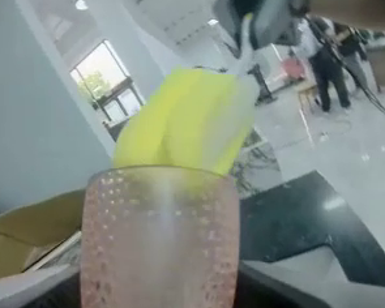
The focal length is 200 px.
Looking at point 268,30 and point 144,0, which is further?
point 144,0

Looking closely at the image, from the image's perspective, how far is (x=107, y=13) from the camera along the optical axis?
1.331 metres

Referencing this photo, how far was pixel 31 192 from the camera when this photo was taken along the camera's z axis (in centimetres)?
93.7

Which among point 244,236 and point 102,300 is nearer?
point 102,300

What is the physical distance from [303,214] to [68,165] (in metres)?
0.972

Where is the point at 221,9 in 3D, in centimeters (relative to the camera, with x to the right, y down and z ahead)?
(3.7, -16.2, 19.9)

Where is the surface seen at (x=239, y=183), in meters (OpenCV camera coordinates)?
(0.314, 0.191, 1.298)

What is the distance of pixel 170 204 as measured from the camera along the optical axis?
0.080m

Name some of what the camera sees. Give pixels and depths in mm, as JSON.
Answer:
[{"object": "pink cup", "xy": [162, 289], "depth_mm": 72}]

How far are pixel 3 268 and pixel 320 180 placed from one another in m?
1.055

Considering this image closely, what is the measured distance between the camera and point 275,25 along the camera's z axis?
17.1 centimetres

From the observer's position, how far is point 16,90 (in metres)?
0.721

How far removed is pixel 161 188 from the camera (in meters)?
0.080

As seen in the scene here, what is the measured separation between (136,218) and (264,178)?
1.299 metres

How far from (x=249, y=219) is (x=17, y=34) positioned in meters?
1.233

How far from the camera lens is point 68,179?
2.846 feet

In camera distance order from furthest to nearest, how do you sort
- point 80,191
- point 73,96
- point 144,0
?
point 144,0 → point 73,96 → point 80,191

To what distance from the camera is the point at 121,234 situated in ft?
0.246
